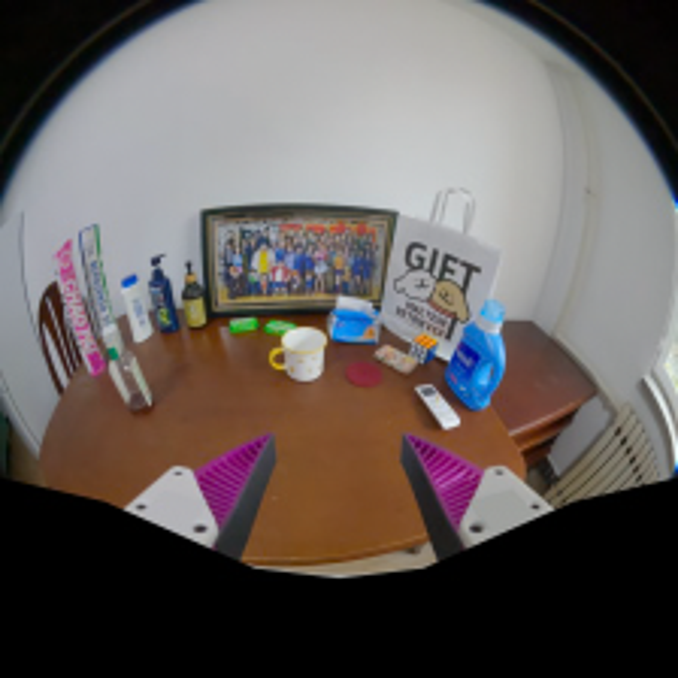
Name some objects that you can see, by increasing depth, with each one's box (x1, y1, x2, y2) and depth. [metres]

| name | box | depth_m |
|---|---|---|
| clear glass bottle | [109, 348, 151, 412] | 0.375 |
| blue detergent bottle | [445, 300, 505, 412] | 0.519 |
| white remote control | [415, 384, 460, 430] | 0.523 |
| dark blue pump bottle | [148, 254, 179, 333] | 0.603 |
| white bottle | [121, 275, 154, 342] | 0.612 |
| yellow-handled white mug | [269, 327, 327, 381] | 0.622 |
| red round coaster | [345, 363, 381, 387] | 0.624 |
| white gift bag | [381, 188, 499, 360] | 0.628 |
| colorful puzzle cube | [409, 333, 439, 363] | 0.658 |
| blue tissue pack | [327, 309, 381, 345] | 0.712 |
| green small box | [263, 321, 297, 336] | 0.724 |
| framed group photo | [200, 206, 397, 315] | 0.738 |

